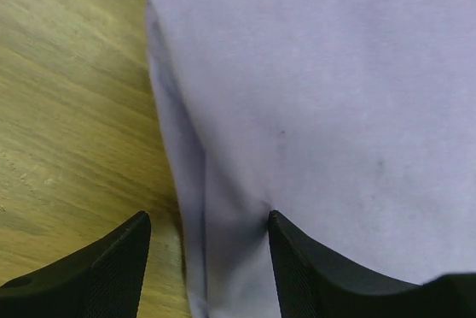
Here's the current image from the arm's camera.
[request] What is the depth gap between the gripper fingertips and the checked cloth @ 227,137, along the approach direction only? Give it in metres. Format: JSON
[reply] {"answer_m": null}
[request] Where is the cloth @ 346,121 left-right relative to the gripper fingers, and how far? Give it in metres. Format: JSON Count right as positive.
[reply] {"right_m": 0.060}
